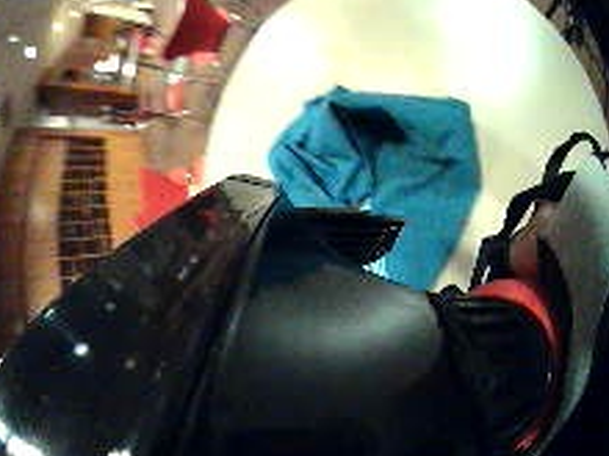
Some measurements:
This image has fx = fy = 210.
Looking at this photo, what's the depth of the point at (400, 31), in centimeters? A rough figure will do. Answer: ~21 cm.
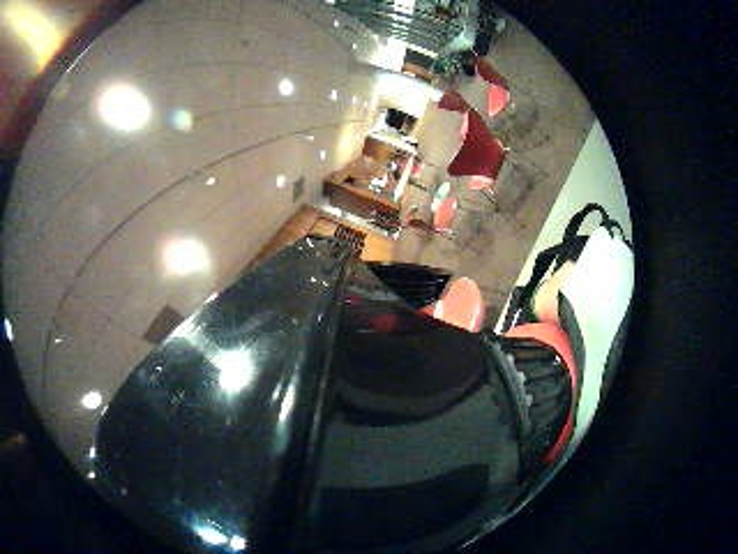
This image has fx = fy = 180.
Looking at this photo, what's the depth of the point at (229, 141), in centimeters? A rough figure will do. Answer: ~171 cm.
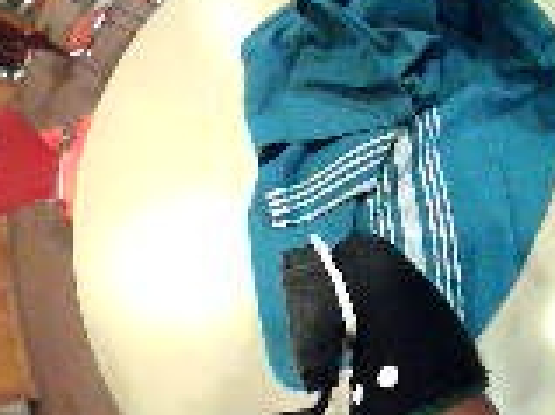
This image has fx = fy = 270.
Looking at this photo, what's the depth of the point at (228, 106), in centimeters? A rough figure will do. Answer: ~31 cm.
